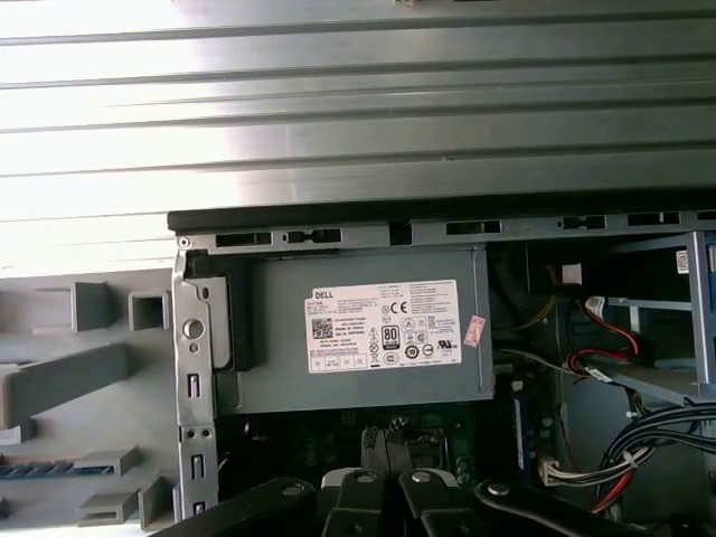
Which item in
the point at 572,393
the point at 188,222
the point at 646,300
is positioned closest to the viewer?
the point at 188,222

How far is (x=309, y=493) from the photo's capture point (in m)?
0.095

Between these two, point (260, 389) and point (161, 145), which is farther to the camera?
point (161, 145)

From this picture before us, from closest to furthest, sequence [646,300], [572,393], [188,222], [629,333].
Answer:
[188,222] → [646,300] → [629,333] → [572,393]

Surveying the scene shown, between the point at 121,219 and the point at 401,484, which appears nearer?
the point at 401,484

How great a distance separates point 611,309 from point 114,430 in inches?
15.74

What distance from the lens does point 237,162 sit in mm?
382

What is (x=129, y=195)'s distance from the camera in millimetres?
380

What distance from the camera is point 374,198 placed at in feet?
1.253

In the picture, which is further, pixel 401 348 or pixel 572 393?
pixel 572 393

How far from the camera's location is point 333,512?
8.7 cm

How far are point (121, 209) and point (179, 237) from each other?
0.681 ft

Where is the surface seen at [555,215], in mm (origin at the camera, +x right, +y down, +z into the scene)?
(97, -29, 216)

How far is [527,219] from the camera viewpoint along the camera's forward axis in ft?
0.709

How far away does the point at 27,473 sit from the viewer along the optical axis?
1.155 feet

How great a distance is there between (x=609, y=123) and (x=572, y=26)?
9.3 centimetres

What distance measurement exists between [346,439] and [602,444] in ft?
0.703

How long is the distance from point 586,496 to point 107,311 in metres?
0.408

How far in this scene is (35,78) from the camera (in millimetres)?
381

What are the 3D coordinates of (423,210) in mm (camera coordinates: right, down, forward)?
(32, -31, 213)

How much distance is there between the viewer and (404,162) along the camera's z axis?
38.3 centimetres

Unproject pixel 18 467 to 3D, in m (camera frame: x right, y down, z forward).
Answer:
(-0.275, 0.157, 0.357)

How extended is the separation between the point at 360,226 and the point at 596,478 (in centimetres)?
26.2
